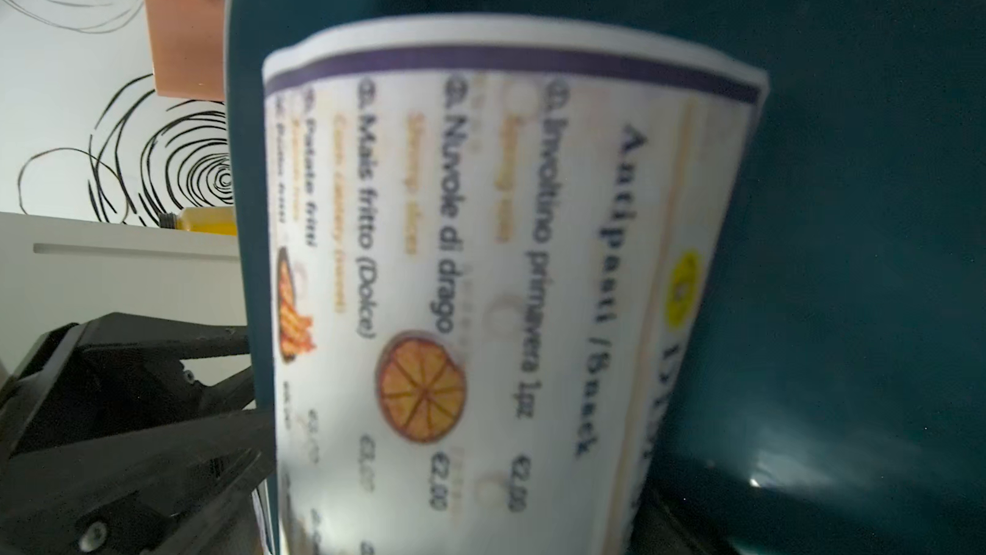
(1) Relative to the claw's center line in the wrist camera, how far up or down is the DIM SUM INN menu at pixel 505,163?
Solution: up by 7.6 centimetres
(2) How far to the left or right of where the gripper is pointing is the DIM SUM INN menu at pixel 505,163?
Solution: right by 0.8 centimetres
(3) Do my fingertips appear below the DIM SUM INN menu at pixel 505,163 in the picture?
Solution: yes
